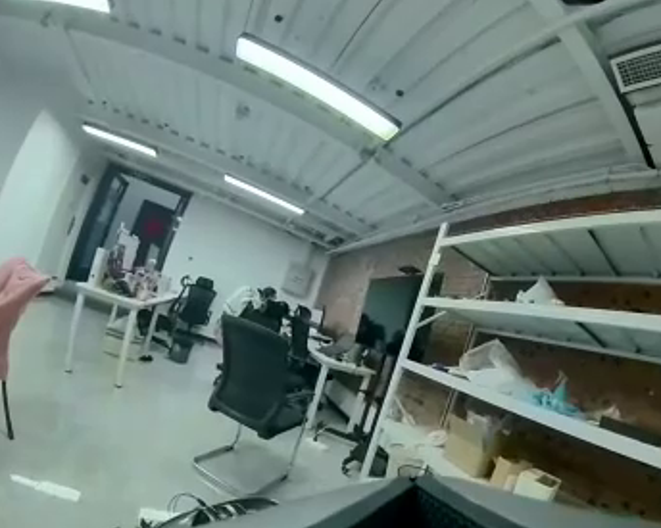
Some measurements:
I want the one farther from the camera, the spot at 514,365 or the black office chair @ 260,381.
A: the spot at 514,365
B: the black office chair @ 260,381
B
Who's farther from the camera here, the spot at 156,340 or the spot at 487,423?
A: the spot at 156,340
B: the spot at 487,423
A
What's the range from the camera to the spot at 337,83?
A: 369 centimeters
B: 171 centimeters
B
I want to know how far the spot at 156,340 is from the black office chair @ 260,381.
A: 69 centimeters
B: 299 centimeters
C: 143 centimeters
B
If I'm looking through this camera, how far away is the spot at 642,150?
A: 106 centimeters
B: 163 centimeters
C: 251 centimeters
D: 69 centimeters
A
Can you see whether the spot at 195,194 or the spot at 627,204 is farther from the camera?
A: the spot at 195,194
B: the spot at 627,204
A
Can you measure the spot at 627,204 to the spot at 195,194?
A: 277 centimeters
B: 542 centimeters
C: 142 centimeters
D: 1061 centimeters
B
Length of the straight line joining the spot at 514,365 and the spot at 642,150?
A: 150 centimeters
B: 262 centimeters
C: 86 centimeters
A
